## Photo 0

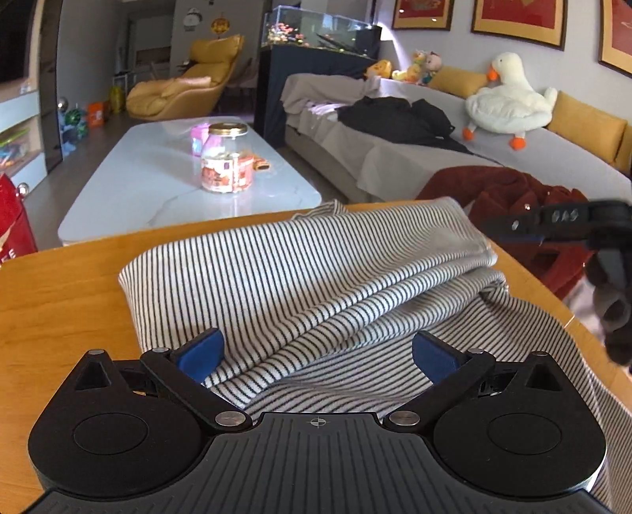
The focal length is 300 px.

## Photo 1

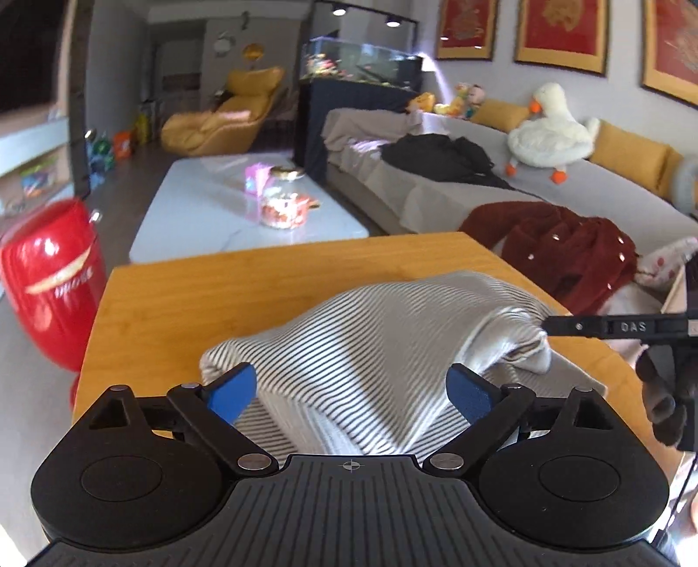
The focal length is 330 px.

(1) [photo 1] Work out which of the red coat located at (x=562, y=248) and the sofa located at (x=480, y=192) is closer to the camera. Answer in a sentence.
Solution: That would be the red coat.
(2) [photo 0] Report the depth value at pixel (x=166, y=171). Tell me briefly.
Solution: Maybe 70.2 cm.
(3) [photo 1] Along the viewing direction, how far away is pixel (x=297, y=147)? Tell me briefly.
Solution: 259.5 cm or so.
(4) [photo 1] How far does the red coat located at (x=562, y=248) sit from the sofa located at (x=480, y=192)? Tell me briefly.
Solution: 59.4 cm or so.
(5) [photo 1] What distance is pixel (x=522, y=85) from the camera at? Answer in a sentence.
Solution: I'd say 153.1 cm.
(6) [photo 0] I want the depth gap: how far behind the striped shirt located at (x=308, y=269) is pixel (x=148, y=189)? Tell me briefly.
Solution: By about 42.6 cm.
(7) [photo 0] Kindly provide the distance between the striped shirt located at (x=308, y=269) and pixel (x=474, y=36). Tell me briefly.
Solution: Roughly 209.4 cm.
